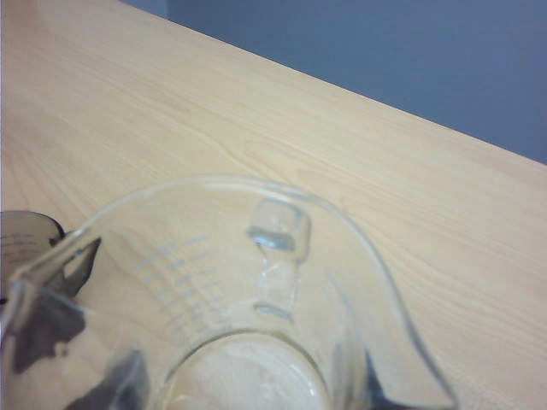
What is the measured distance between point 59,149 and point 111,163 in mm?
52

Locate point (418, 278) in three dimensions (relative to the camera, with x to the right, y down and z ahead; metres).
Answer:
(0.096, 0.051, 0.266)

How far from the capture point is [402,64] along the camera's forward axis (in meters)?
0.947

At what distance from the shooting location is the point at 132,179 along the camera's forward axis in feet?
1.054

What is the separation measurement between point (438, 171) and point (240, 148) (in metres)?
0.191

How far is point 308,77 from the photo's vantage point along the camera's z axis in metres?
0.528

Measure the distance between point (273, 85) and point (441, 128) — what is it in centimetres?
20.9

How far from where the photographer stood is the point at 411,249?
0.288 metres

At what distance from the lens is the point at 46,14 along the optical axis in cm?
62.8

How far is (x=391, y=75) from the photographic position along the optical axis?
97.8cm

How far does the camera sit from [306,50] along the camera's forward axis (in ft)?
3.655

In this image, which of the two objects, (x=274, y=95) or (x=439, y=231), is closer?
(x=439, y=231)

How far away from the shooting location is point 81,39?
557 millimetres

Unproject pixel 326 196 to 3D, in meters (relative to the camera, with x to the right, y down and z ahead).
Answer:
(0.040, -0.006, 0.327)

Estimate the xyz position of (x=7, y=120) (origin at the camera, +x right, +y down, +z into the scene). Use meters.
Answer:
(-0.260, -0.081, 0.374)

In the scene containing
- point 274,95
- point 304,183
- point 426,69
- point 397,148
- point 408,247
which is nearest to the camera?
point 408,247

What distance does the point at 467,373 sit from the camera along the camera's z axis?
0.216m

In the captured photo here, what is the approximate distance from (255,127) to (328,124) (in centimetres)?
8.3

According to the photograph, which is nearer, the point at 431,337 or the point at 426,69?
the point at 431,337

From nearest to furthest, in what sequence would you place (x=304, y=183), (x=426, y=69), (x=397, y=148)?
1. (x=304, y=183)
2. (x=397, y=148)
3. (x=426, y=69)

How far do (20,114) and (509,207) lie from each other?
1.534ft

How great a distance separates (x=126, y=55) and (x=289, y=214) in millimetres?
368

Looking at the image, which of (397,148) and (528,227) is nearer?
(528,227)
